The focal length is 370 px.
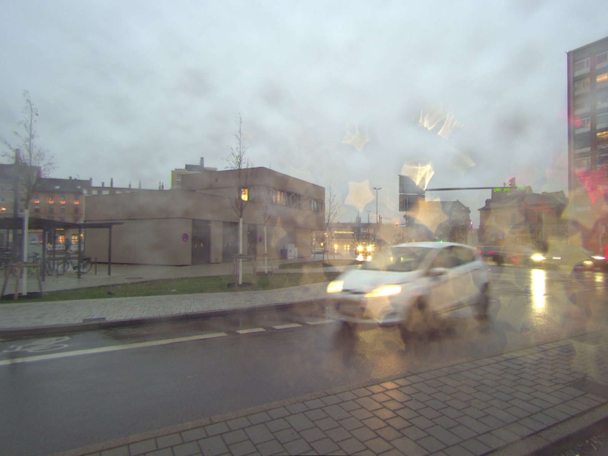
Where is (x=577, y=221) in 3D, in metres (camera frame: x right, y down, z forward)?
(44.38, -0.99, 58.84)

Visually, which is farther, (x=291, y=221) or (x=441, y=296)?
(x=291, y=221)

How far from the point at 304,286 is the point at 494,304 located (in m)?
5.78

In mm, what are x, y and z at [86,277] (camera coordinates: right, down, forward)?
(-9377, 2058, 16560)

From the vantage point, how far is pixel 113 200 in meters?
25.9

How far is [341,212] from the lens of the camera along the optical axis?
26.3 m

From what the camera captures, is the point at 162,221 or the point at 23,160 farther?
the point at 162,221

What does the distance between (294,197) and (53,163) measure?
86.1 ft

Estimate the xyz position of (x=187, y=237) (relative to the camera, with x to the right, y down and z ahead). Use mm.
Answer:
(-7287, 574, 23907)

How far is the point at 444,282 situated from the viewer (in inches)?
260

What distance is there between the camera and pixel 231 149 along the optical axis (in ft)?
43.9

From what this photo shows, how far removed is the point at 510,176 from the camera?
27.8 m

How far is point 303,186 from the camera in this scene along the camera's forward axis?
38287 mm

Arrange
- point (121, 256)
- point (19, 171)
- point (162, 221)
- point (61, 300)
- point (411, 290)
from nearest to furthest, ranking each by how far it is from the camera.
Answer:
point (411, 290) → point (61, 300) → point (19, 171) → point (162, 221) → point (121, 256)

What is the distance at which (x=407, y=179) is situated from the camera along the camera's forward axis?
85.2ft

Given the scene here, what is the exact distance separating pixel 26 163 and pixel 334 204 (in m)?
18.0

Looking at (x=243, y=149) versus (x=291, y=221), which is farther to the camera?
(x=291, y=221)

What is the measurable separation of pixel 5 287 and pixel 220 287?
7624mm

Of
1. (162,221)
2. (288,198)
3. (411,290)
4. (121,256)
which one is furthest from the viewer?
(288,198)

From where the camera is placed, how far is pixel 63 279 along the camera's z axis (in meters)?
15.7

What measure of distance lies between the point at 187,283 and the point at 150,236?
417 inches

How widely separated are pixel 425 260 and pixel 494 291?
2261mm

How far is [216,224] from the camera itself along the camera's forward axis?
1036 inches
